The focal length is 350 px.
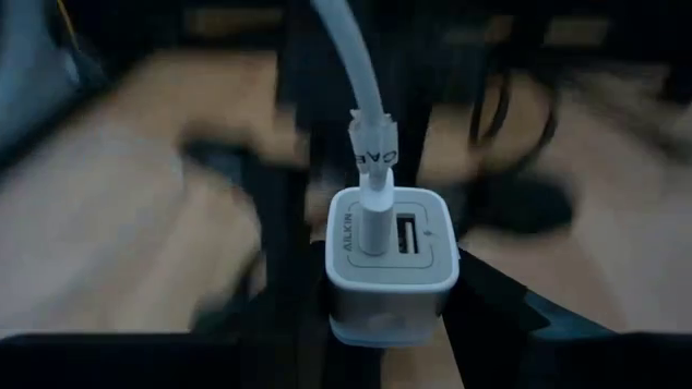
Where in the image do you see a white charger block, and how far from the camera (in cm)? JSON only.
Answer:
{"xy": [391, 254], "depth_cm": 8.6}

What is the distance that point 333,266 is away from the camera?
84 millimetres

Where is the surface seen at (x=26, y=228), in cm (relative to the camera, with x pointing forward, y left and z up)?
(27.0, 24.6, -2.6)

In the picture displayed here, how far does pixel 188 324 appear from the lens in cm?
21.2

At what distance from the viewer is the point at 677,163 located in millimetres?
338

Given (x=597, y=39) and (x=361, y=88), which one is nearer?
(x=361, y=88)

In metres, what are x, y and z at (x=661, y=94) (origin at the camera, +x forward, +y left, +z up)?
(0.453, -0.410, 0.130)

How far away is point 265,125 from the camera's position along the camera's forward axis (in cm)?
38.6

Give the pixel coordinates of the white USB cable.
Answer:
[350,52]

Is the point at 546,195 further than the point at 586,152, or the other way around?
the point at 586,152

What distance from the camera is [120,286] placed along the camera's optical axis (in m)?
0.232

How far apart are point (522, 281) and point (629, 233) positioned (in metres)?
0.110

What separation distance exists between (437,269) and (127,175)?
326 mm

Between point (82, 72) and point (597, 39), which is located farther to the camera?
point (597, 39)

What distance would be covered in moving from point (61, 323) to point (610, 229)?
15.27 inches

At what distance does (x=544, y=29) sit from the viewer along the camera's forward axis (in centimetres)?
52.7

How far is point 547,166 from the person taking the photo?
13.21 inches

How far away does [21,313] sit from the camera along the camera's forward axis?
21.6cm

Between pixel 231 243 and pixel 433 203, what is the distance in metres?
0.200
